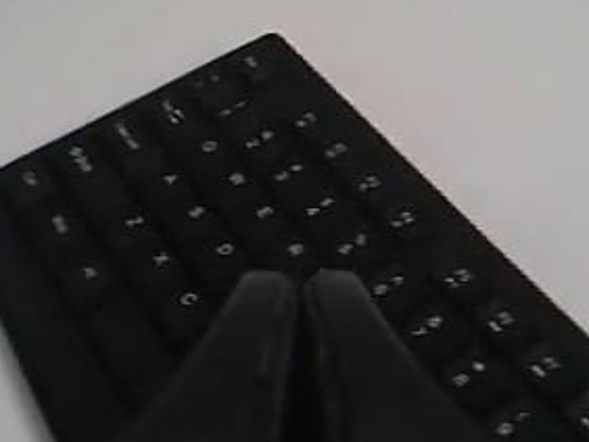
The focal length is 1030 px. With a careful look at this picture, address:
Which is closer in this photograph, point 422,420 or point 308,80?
point 422,420

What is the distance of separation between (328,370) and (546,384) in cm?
22.0

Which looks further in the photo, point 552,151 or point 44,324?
point 552,151

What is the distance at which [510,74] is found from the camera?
0.41 m

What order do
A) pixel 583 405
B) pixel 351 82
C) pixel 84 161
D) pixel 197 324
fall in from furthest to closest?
pixel 351 82, pixel 84 161, pixel 197 324, pixel 583 405

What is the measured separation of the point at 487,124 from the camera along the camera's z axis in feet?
1.29

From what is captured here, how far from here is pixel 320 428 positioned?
0.312ft

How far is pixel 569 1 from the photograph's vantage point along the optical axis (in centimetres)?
43.2

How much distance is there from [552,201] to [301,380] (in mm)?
280

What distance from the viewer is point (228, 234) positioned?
34.5 centimetres

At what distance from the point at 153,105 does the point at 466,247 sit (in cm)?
12.9

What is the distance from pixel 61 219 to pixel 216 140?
0.200 feet

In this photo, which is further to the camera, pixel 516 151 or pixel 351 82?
pixel 351 82

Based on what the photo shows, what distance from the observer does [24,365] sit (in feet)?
1.08

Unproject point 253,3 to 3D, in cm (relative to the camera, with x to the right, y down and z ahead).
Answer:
(-1.8, -9.6, 44.6)

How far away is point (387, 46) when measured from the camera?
424 mm

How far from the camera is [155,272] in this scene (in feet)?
1.10

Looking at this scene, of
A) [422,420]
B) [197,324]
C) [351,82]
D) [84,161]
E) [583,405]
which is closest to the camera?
[422,420]

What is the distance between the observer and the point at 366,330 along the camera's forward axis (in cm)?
10.2

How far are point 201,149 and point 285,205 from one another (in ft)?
0.13

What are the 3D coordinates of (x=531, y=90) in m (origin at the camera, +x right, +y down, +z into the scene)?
(0.093, -0.051, 0.402)

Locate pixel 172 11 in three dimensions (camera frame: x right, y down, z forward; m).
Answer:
(-0.054, -0.092, 0.447)
